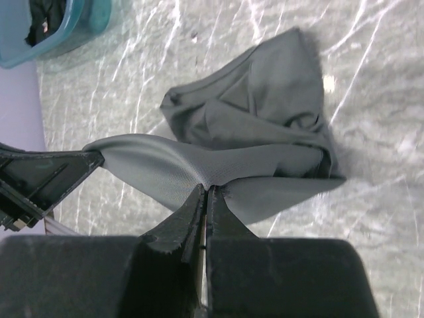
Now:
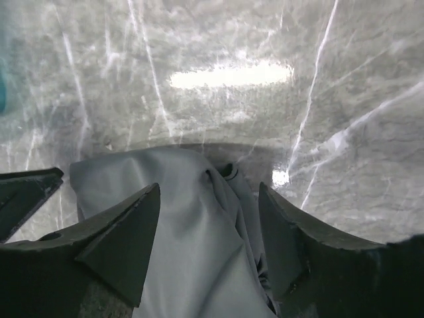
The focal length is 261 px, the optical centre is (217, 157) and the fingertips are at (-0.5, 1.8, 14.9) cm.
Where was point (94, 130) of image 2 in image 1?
[183, 27]
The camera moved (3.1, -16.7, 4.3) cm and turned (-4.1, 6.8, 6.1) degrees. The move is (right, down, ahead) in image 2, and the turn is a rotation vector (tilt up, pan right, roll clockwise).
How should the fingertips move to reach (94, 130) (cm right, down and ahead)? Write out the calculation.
Same point in image 1: (183, 27)
Lens distortion: small
With the camera's turn undone = (183, 27) rotated by (4.1, -6.8, -6.1) degrees = (133, 5)
Shift in y = 5 - 130 = -125 px
Pixels from centre = 5 - 157 = -152 px
Depth = (focal length * move down - pixels from centre * move ahead) / shift = (261 * (-16.7) - (-152) * 4.3) / (-125) = (-4358.7 - (-653.6)) / (-125) = -3705.1 / (-125) = 29.6 cm
Right of the camera ~ -14.1 cm
Down from the camera ~ -3.2 cm
From the fingertips = (right, down, depth) - fingertips = (-14.1, -3.2, 29.6) - (-0.5, 1.8, 14.9) = (-13.6, -5.0, 14.7) cm
If I closed now, would that point be between the fingertips? no
